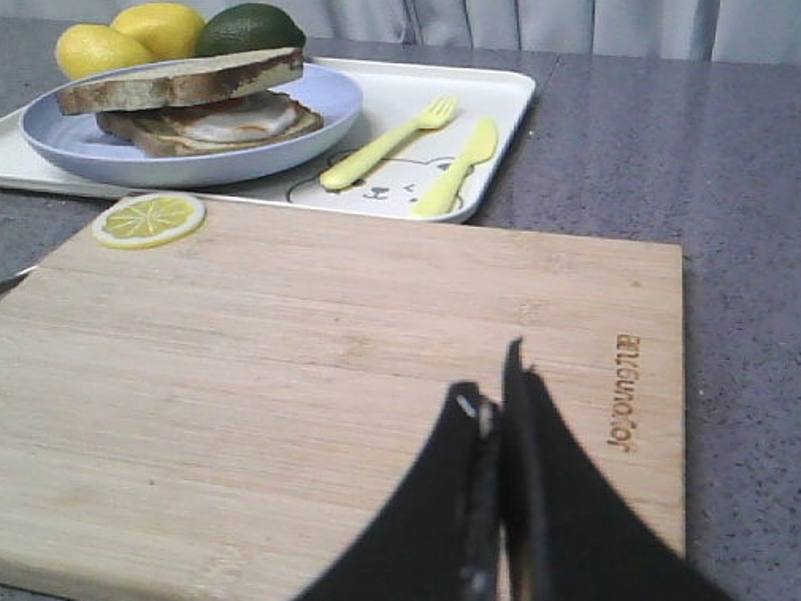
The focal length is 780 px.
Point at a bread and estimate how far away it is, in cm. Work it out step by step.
Position in the image: (222, 76)
Opposite edges: (58, 100), (302, 67)
Size in the image = sqrt((302 - 58)^2 + (100 - 67)^2) = 246 px
Actual size ≈ 16.4 cm
Distance from the camera = focal length * actual size / size in the image = 780 * 16.4 / 246 = 52.0 cm
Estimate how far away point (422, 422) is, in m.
0.308
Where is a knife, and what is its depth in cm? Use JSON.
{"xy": [436, 202], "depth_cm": 48.3}
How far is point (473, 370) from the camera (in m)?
0.335
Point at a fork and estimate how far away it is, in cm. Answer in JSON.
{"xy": [338, 178], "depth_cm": 51.0}
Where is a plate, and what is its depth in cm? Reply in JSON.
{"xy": [73, 154], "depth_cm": 47.6}
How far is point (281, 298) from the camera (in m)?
0.382
